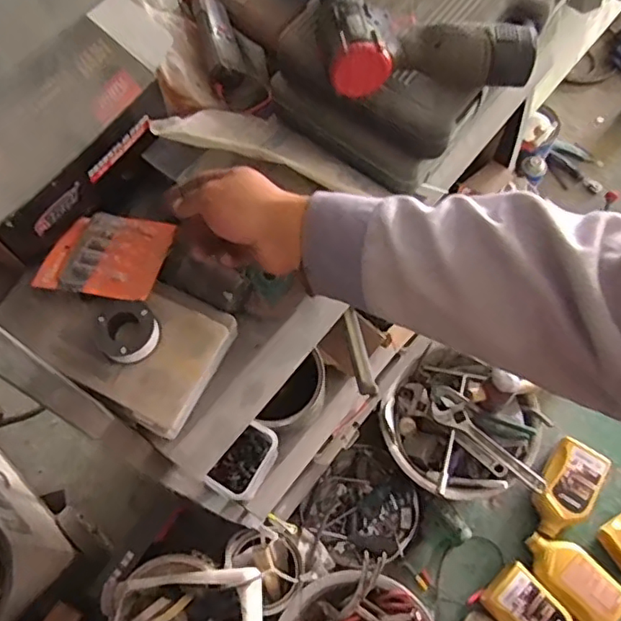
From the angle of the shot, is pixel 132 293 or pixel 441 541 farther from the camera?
pixel 441 541

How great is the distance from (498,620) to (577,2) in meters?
1.251

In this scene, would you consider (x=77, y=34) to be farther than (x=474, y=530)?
No

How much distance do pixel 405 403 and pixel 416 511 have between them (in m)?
0.239

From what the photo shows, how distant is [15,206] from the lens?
1.562 feet

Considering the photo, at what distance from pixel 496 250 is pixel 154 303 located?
31.4 cm

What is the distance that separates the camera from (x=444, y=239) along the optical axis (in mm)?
379

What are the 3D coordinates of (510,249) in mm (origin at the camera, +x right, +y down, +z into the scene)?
(123, -38, 354)

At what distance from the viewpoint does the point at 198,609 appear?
1.045 meters

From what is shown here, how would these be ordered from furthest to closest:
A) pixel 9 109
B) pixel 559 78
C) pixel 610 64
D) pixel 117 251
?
1. pixel 610 64
2. pixel 559 78
3. pixel 117 251
4. pixel 9 109

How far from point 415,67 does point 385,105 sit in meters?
0.045

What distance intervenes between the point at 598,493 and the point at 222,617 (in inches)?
32.94

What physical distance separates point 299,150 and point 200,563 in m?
0.872

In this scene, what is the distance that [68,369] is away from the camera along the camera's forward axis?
1.684 ft

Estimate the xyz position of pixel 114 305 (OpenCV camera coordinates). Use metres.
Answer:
(-0.174, -0.005, 0.511)

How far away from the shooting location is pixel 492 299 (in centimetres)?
35.8

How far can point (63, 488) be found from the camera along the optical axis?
1.311 metres

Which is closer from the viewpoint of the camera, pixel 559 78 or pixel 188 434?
pixel 188 434

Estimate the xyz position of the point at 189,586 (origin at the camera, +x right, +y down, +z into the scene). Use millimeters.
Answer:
(-216, 493, 1027)

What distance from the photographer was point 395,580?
116.5cm

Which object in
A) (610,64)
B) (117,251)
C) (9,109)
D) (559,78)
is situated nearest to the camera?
(9,109)

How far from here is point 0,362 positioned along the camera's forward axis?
0.402 m

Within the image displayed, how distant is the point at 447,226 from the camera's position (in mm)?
382
